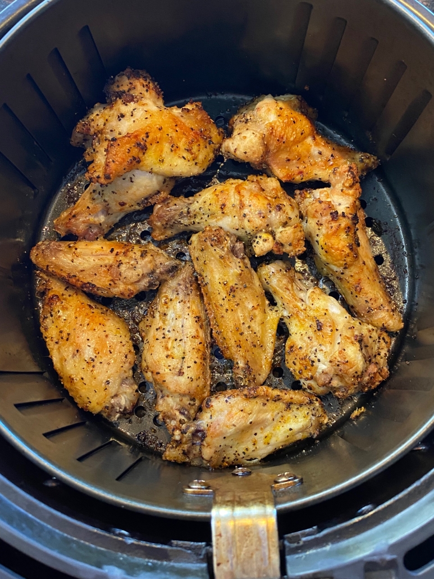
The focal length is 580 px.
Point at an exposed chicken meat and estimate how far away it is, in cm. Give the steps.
Position in the image: (177, 350)
Endpoints: (176, 439), (184, 265)
Size in the image = √((184 − 176)² + (439 − 265)²) = 174 px
True size ≈ 8.8 cm
Depth = focal length × true size ÷ size in the image = 580 × 8.8 ÷ 174 = 29.3 cm
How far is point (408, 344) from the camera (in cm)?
31.2
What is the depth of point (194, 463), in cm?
29.1
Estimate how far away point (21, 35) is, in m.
0.264
